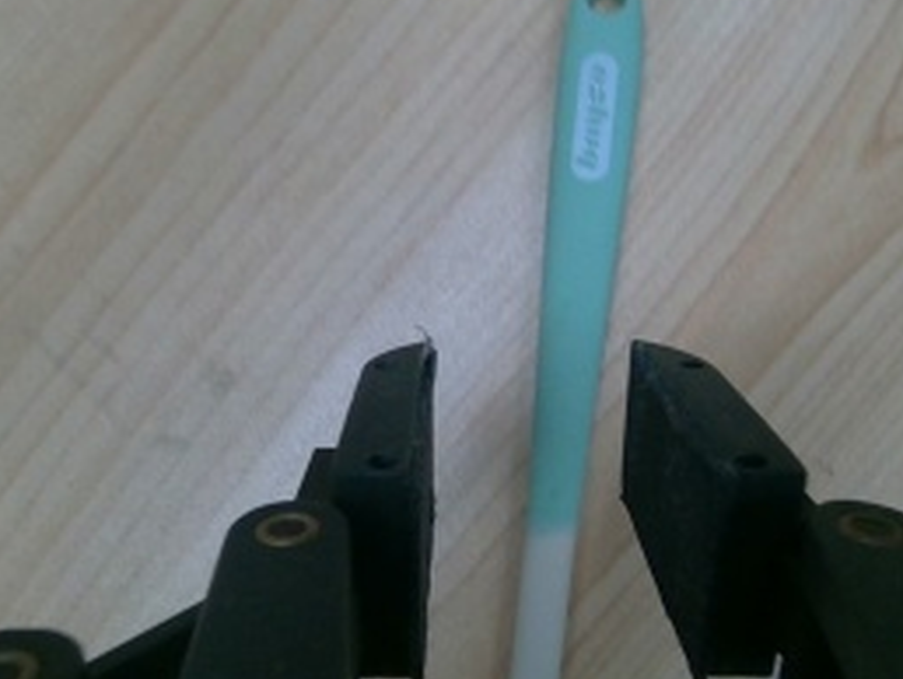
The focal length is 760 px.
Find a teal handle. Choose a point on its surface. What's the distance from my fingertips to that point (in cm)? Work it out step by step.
Where the fingertips would meet: pixel (516, 414), depth ≈ 11.4 cm
Teal handle: pixel (603, 22), depth ≈ 14.5 cm
Forward = object depth − fingertip depth = 14.5 − 11.4 = 3.1 cm
Right of the fingertips ≈ 2.0 cm
Down from the fingertips ≈ -7.3 cm
Total distance = √(forward² + right² + down²) = √(3.1² + 2.0² + (-7.3)²) = 8.2 cm
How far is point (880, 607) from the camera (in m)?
0.060
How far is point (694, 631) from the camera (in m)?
0.081
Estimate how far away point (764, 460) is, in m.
0.074
